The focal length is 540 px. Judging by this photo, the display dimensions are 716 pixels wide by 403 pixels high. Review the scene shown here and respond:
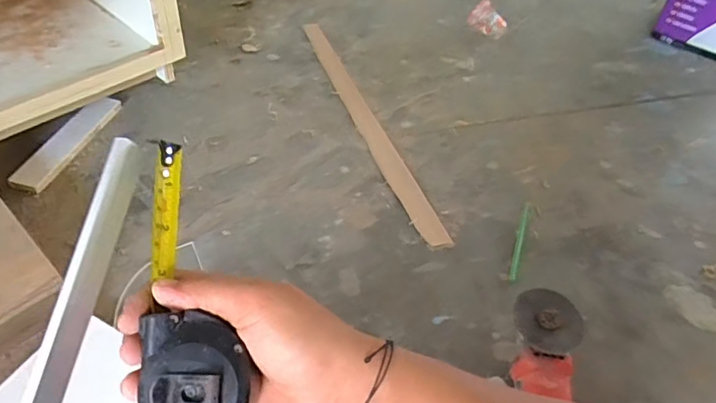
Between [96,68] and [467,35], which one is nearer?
[96,68]

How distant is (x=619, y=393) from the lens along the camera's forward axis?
0.702m

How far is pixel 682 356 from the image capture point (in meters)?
0.744

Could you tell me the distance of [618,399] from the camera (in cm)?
69.8

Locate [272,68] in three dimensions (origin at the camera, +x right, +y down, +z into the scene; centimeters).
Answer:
(-18.1, -28.2, 115.4)

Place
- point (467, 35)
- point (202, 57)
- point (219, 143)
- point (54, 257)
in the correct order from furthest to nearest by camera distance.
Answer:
1. point (467, 35)
2. point (202, 57)
3. point (219, 143)
4. point (54, 257)

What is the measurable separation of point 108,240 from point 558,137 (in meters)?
0.924

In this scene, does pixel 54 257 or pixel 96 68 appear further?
pixel 96 68

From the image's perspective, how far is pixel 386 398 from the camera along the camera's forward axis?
0.289 metres

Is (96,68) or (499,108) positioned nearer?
(96,68)

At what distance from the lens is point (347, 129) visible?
1036mm

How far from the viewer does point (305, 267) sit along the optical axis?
80.5 centimetres

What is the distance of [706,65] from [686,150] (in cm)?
38.8

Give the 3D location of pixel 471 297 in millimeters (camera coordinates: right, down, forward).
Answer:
(165, 138, 787)

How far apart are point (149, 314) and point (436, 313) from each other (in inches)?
21.28

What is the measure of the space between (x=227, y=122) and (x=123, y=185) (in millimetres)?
754

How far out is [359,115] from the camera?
3.517ft

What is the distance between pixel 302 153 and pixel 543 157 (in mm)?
448

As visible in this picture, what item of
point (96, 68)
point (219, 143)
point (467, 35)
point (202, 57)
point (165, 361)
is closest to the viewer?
point (165, 361)

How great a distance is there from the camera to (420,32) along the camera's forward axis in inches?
51.18

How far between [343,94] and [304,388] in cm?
88.5

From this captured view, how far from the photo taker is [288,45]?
1208 millimetres

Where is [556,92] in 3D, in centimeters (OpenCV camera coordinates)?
(45.7, -25.1, 125.3)
